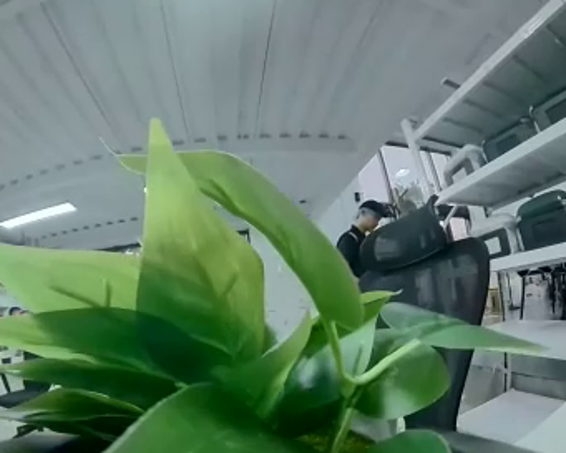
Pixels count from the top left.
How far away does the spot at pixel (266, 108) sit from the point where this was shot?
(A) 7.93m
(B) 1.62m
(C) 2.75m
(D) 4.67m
C
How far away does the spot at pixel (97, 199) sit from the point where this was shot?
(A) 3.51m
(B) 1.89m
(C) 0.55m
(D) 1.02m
A
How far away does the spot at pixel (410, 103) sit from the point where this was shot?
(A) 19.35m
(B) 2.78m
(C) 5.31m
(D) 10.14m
B
